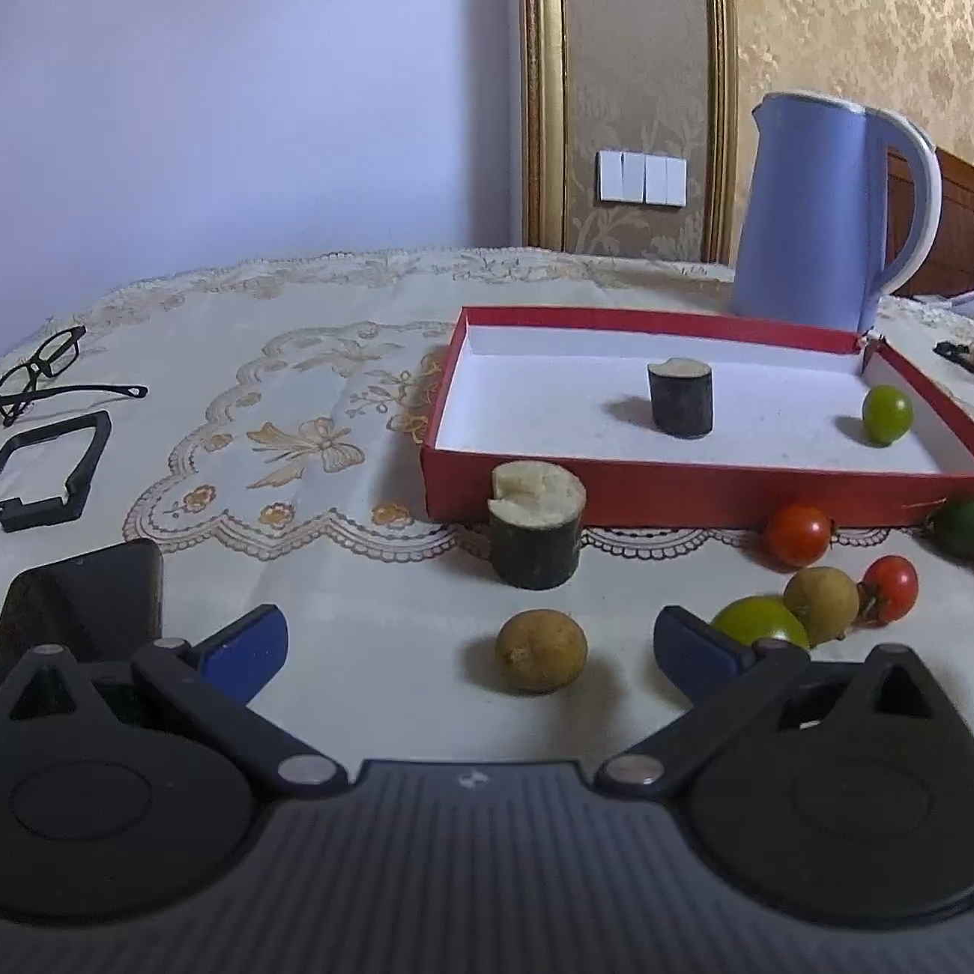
> Panning a tight window horizontally from the brown longan toward the green fruit at 761,622: is that a pan to the right or left? Answer in JSON.
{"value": "right"}
> If the camera were level and pointing due north, would the dark cane stump be toward the east or west? Answer in JSON.
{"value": "east"}
> To touch the green fruit at 761,622 and then the dark phone, should the gripper travel to the right or left? Answer in JSON.
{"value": "left"}
> Would light from a torch held at the brown longan have to travel left or right across the picture to reach the blue kettle? Answer in JSON.
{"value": "right"}
> If this were one lens of a stereo pair, which would show the smaller disparity between left and right images: the dark cane stump or the dark phone? Answer in JSON.
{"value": "the dark cane stump"}
> Making a two-panel strip of the dark phone and the dark cane stump arranged as they are in the photo, which panel goes on the right, the dark phone or the dark cane stump? Answer in JSON.
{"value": "the dark cane stump"}
